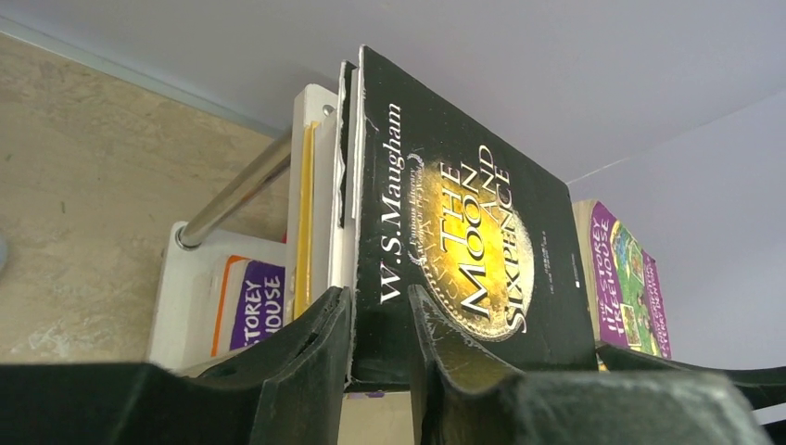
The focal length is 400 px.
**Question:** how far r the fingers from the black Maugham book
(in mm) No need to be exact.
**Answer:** 69 millimeters

